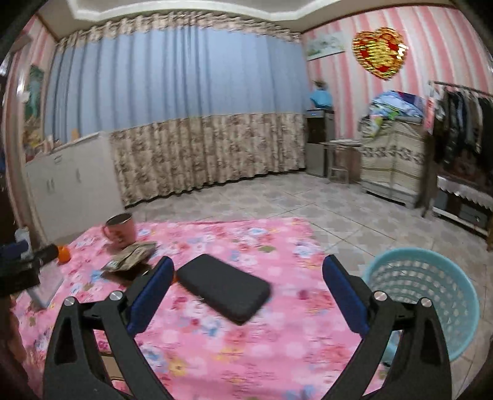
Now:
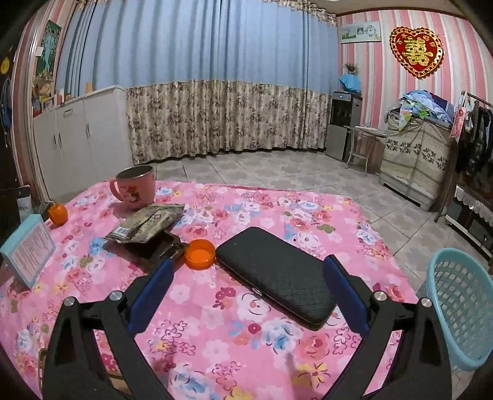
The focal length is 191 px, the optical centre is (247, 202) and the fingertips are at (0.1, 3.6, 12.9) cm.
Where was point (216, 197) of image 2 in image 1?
[182, 233]
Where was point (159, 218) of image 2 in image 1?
[138, 253]
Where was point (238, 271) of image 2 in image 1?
[189, 285]
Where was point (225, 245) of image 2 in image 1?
[182, 268]
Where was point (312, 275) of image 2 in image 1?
[241, 286]
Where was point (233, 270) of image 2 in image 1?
[186, 285]
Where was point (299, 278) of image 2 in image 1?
[231, 289]
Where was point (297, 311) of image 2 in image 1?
[228, 312]
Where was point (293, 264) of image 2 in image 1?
[228, 279]
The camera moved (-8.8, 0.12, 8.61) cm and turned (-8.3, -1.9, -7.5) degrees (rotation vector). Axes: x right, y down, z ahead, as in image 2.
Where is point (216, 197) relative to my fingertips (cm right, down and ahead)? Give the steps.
Match in image 1: (182, 233)
Lens distortion: too large to triangulate
Depth: about 37.1 cm
Right of the camera: about -6.2 cm
Down from the camera: about -0.9 cm
Offset = (right, down, depth) - fingertips = (-6.2, -0.9, 37.1) - (0.1, 3.6, 12.9) = (-6.3, -4.5, 24.2) cm
Would closing now pinch that exact spot? no
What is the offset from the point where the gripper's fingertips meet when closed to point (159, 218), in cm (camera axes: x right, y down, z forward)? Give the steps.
Match in image 1: (138, 253)
Lens distortion: too large to triangulate
Depth: about 26.3 cm
Right of the camera: about -13.1 cm
Down from the camera: about 2.5 cm
Offset = (right, down, depth) - fingertips = (-13.1, 2.5, 26.3) - (0.1, 3.6, 12.9) = (-13.2, -1.1, 13.4) cm
Would closing now pinch that exact spot? no
